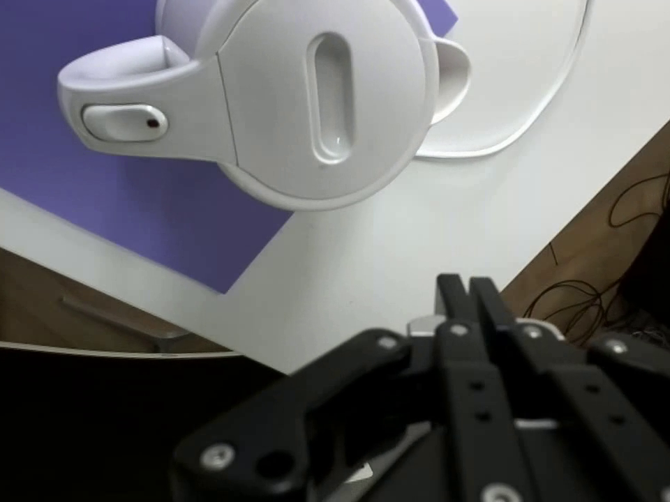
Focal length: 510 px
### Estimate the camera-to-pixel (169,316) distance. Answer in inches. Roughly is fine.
19 inches

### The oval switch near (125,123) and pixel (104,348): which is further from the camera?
pixel (104,348)

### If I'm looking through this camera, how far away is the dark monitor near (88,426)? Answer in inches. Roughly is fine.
42 inches

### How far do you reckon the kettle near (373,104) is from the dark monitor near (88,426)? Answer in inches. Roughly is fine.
42 inches

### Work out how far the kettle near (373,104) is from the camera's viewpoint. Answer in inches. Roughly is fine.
10 inches

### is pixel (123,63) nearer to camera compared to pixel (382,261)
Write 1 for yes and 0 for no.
1

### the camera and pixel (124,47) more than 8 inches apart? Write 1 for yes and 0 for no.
1

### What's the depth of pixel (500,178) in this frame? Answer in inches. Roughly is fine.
21 inches

